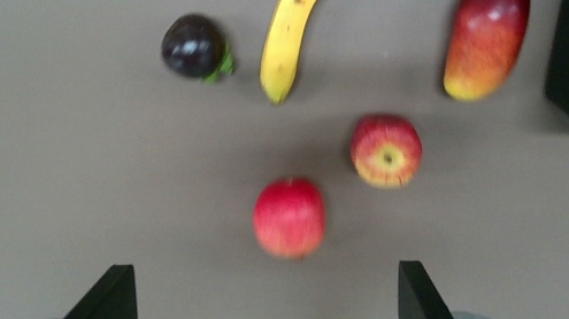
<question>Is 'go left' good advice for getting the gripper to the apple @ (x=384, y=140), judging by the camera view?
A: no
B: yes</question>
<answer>A</answer>
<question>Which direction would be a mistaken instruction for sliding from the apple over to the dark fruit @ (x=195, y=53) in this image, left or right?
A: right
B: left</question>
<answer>A</answer>
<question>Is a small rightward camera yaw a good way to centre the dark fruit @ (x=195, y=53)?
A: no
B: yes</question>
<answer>A</answer>
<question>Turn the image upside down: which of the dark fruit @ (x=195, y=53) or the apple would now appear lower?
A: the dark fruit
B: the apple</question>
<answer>A</answer>
